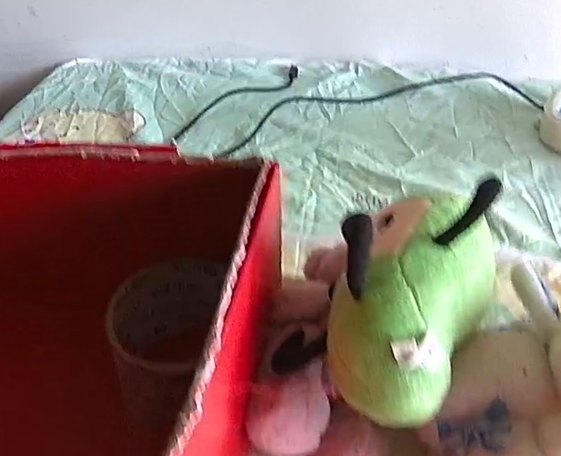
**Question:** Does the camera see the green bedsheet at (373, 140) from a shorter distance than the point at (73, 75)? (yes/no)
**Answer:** yes

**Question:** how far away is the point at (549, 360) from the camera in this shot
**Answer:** 23.4 centimeters

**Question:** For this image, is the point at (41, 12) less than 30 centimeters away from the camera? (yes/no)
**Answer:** no

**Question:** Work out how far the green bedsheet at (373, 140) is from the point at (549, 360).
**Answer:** 27.8 centimeters

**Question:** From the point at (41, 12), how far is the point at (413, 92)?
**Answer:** 38.5 centimeters

